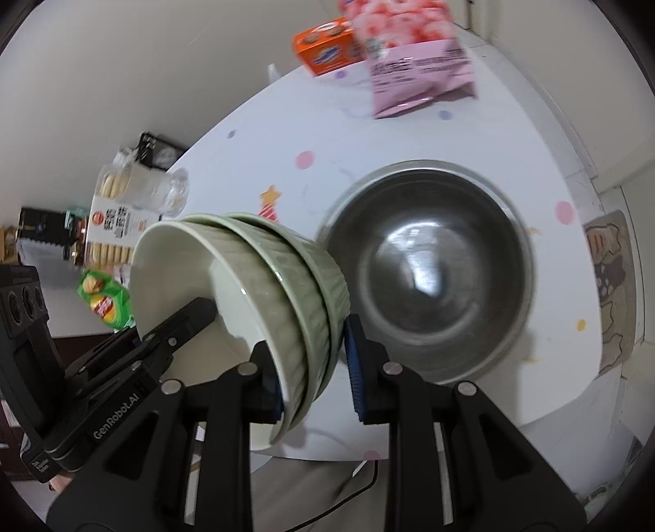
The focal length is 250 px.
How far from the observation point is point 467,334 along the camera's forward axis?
0.189 metres

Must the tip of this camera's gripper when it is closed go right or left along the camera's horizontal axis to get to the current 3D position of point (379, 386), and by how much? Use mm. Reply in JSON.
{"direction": "right", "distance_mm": 19}

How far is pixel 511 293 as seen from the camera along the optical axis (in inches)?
6.00

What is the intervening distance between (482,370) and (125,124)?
1282 millimetres

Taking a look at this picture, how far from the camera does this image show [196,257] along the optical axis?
13.3 cm

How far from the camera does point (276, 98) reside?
31.7cm

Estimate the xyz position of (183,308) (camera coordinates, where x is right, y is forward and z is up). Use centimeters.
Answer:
(-8.1, 13.6, -3.2)

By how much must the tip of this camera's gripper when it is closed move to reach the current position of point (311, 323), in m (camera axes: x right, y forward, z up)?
(-0.003, -0.042, 0.013)

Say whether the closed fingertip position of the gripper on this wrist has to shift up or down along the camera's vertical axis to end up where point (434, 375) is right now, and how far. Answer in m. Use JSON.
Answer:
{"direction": "down", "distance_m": 0.059}

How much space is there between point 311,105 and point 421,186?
196 mm

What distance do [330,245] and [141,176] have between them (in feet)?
1.048

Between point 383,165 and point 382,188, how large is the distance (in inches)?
2.52

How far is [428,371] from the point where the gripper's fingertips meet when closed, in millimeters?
118

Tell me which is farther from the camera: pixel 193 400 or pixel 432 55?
pixel 432 55

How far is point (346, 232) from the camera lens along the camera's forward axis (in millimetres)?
219

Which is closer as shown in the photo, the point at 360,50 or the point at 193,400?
the point at 193,400

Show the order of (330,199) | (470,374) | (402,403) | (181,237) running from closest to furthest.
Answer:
(402,403) < (181,237) < (470,374) < (330,199)

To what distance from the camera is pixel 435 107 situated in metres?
0.221

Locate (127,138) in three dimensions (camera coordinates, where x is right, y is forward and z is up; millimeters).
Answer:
(-850, 799, 535)

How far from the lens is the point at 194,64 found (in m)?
0.634

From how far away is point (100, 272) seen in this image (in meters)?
0.330

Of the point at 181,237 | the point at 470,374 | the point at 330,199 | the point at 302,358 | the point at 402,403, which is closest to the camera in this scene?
the point at 402,403

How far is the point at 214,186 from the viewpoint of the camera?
0.357m

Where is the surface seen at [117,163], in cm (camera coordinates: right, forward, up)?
(-88.5, 79.7, 41.4)

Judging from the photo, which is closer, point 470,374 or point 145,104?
point 470,374

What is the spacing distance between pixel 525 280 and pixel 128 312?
1.830 ft

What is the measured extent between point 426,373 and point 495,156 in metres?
0.218
